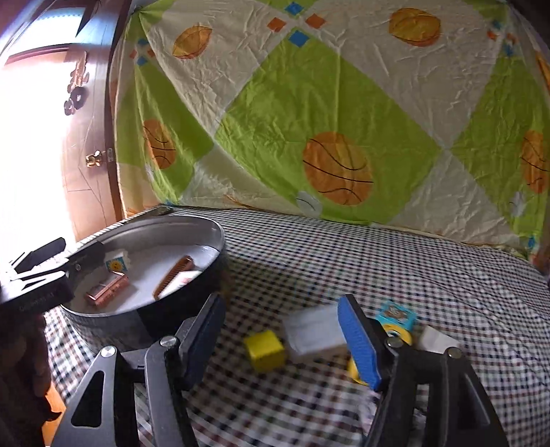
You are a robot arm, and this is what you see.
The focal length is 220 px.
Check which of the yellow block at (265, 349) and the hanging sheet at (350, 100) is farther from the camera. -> The hanging sheet
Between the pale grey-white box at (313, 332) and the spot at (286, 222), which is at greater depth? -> The spot at (286, 222)
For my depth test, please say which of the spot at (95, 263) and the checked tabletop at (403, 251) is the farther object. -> The checked tabletop at (403, 251)
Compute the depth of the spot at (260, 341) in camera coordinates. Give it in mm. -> 172 millimeters
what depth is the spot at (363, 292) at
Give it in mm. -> 272 millimeters
